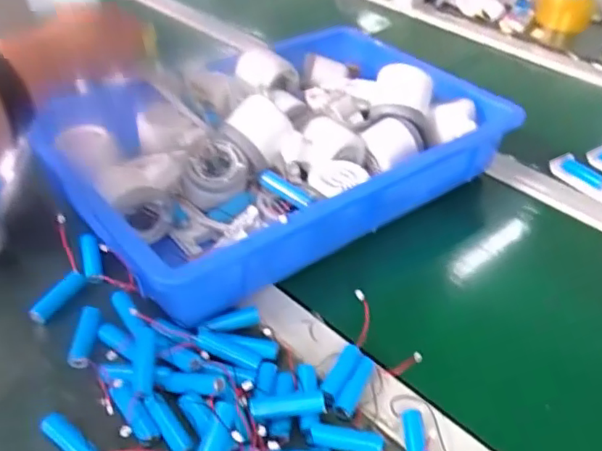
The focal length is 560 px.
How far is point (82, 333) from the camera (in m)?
0.427
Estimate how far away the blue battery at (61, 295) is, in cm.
45.6
